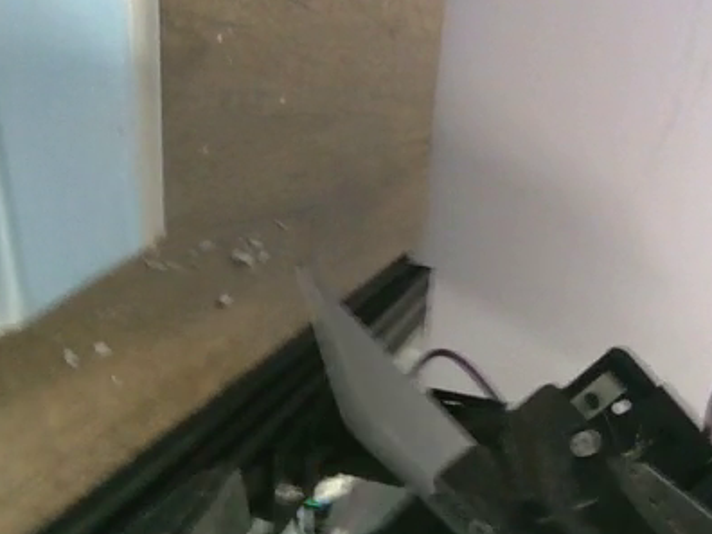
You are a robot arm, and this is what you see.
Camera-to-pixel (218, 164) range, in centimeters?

Pixel (218, 164) is at a depth of 32.6 cm.

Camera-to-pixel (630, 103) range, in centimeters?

Pixel (630, 103) is at a depth of 67.9 cm.

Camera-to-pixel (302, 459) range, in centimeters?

Pixel (302, 459) is at a depth of 45.6 cm.

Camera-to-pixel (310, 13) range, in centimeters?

Pixel (310, 13) is at a depth of 39.2 cm.

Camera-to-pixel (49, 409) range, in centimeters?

Pixel (49, 409) is at a depth of 24.7 cm.

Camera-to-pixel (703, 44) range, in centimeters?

Pixel (703, 44) is at a depth of 64.5 cm.

